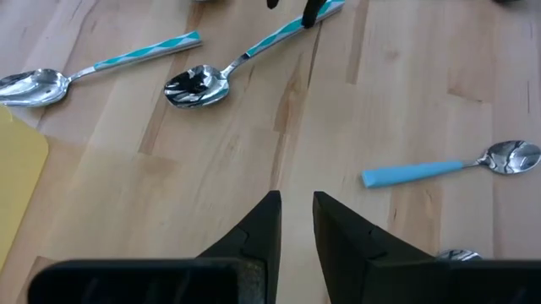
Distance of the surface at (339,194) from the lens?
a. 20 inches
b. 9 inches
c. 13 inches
b
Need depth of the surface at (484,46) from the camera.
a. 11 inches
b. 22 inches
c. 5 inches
a
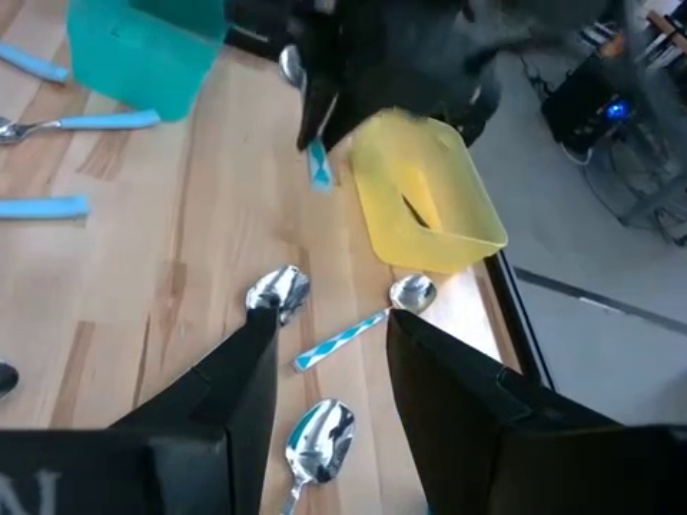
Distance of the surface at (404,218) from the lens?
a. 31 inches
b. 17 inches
b
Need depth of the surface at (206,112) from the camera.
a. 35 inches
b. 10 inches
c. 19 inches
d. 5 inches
c
